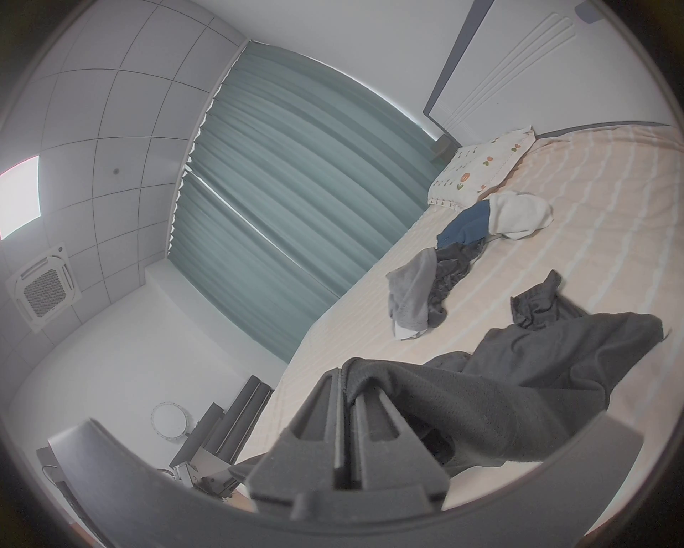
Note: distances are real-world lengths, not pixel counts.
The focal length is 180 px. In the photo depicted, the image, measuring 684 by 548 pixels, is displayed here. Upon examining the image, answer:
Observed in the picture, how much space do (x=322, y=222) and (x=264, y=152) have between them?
0.896 metres

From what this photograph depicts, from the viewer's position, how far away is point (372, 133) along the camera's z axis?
1273 millimetres

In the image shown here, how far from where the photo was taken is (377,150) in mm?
1325

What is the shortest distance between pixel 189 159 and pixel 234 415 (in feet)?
10.571

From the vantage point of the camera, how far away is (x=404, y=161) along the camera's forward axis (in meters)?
1.323

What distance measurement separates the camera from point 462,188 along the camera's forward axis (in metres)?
0.581

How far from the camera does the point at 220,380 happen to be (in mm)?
2131

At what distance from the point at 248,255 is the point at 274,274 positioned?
0.388m

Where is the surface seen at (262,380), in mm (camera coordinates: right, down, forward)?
(-1141, 1543, 2332)

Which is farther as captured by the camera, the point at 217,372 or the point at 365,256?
the point at 217,372

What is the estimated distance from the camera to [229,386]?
7.070ft

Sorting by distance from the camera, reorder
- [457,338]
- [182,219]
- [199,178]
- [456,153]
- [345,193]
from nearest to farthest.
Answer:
1. [457,338]
2. [456,153]
3. [345,193]
4. [199,178]
5. [182,219]

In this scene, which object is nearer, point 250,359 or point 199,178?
point 199,178

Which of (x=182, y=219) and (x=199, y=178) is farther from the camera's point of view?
(x=182, y=219)

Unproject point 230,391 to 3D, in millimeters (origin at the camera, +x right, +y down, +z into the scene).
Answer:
(-1579, 1674, 2116)

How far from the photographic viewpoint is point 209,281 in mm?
2358

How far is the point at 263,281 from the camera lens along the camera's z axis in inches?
83.02

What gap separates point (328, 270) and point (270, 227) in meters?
0.757

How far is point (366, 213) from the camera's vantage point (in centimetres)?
156.0

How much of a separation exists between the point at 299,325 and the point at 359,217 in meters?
1.526

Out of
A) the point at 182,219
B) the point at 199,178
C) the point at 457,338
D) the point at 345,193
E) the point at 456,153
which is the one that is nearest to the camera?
the point at 457,338

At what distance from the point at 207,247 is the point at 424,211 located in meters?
2.583

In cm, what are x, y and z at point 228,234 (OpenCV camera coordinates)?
(-133.6, -47.3, 194.5)
